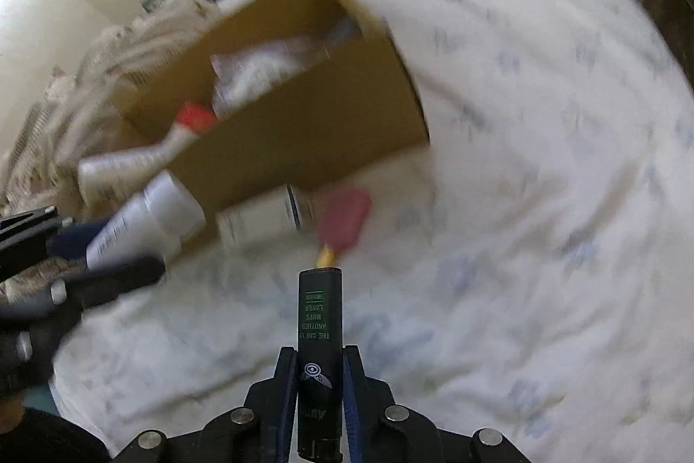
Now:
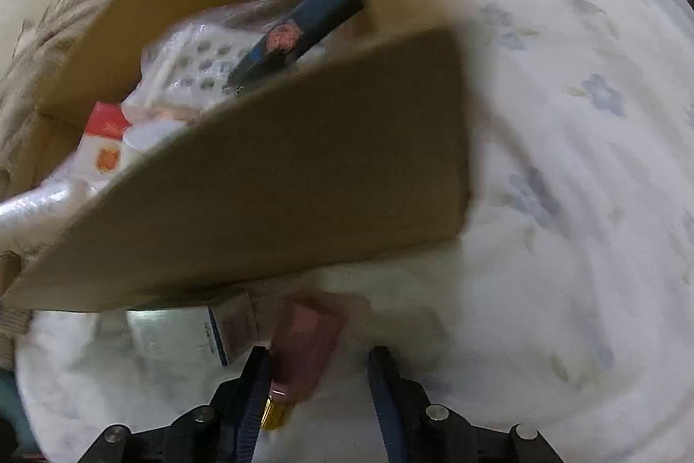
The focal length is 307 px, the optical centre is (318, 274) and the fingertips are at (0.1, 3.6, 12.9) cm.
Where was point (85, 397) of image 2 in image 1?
[143, 344]
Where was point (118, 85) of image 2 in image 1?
[193, 95]
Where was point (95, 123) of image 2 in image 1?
[183, 115]
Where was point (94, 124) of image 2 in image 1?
[182, 115]
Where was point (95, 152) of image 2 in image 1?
[184, 133]
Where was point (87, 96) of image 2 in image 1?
[168, 102]
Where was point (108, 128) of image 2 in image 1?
[192, 118]
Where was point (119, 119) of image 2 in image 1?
[203, 110]
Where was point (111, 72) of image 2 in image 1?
[189, 85]
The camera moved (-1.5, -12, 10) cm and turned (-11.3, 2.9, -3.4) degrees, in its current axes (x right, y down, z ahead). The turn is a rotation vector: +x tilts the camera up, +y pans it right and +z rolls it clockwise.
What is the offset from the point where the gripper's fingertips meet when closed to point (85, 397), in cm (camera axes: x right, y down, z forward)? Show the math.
Match in image 1: (143, 344)
Lens distortion: too large to triangulate
Depth by eye ≈ 19.5 cm
Right of the camera ≈ -20.4 cm
Down from the camera ≈ 10.8 cm
From the fingertips = (right, down, depth) - fingertips = (-20.4, 10.8, 19.5) - (0.1, 3.6, 12.9) = (-20.5, 7.2, 6.6) cm
Would closing now pinch that exact spot? no
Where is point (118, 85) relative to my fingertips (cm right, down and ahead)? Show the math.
Match in image 1: (193, 95)
Lens distortion: too large to triangulate
Depth by eye ≈ 17.1 cm
Right of the camera ≈ -15.9 cm
Down from the camera ≈ -15.1 cm
From the fingertips = (right, down, depth) - fingertips = (-15.9, -15.1, 17.1) - (0.1, 3.6, 12.9) = (-16.0, -18.7, 4.2) cm
Would closing now pinch that exact spot? no
